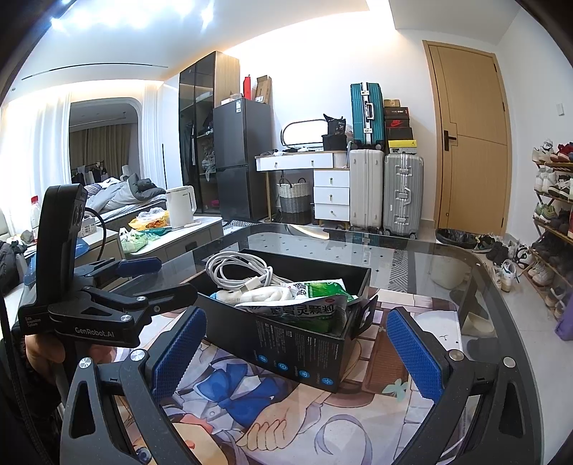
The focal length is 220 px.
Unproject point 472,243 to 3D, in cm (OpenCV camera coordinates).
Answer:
(91.2, -2.1, 87.4)

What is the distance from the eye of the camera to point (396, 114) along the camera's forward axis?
5.124 feet

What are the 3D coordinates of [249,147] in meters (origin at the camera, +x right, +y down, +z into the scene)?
(-0.516, -1.086, 2.161)

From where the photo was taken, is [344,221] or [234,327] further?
[344,221]

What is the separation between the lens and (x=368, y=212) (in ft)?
6.101

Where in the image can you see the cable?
[236, 269]

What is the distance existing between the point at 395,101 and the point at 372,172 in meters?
0.800

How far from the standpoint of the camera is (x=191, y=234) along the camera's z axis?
101.3 cm

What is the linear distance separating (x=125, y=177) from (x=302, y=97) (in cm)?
341.6

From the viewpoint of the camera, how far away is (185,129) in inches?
97.50

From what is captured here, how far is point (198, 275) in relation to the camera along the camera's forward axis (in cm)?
23.2

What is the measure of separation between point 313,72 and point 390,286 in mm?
2597

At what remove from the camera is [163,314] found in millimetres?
267

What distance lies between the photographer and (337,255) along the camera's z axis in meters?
0.490

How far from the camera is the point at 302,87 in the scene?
204.6 centimetres

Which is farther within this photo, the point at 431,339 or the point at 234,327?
the point at 234,327

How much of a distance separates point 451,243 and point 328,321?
3.448 feet

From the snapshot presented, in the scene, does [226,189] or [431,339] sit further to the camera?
[226,189]
